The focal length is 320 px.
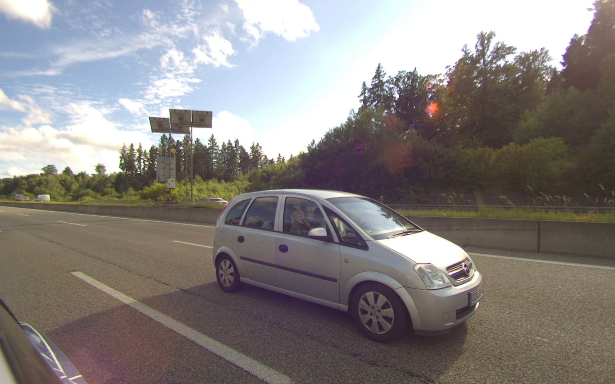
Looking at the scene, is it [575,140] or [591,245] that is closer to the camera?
[591,245]

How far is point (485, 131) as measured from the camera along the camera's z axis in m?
55.1

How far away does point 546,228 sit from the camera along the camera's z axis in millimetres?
8153

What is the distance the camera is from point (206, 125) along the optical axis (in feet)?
74.1

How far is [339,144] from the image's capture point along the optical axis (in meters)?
36.6

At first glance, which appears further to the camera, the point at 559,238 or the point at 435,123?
the point at 435,123

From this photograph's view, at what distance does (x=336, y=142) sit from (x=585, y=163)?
71.4ft

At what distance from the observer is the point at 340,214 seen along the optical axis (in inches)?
209

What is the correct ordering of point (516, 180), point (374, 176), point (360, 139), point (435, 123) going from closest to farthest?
point (516, 180)
point (360, 139)
point (374, 176)
point (435, 123)

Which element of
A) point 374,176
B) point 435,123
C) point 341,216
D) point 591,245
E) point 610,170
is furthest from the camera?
point 435,123

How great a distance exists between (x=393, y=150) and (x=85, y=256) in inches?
1203

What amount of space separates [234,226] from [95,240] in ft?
29.3

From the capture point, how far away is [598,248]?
742cm

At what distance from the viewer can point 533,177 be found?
27426 mm

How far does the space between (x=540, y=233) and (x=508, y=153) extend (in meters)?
26.5

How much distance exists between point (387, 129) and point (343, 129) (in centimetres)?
556

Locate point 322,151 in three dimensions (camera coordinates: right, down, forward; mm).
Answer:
(2486, -4824, 40465)

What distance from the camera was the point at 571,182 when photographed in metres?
26.6

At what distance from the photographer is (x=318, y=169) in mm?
40065

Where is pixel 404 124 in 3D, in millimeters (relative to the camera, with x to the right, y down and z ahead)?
(11584, -7370, 36411)

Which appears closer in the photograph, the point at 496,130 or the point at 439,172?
the point at 439,172

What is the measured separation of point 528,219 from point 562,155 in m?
33.4

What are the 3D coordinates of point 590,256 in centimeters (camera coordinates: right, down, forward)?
(670, 148, 743)
